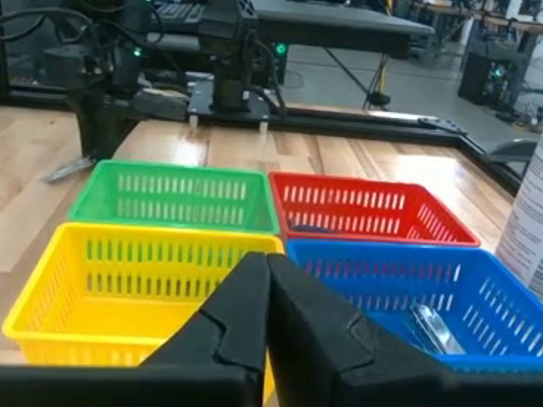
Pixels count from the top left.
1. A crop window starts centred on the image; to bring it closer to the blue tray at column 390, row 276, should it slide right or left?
Right.
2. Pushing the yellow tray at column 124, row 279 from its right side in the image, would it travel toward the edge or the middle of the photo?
The edge.
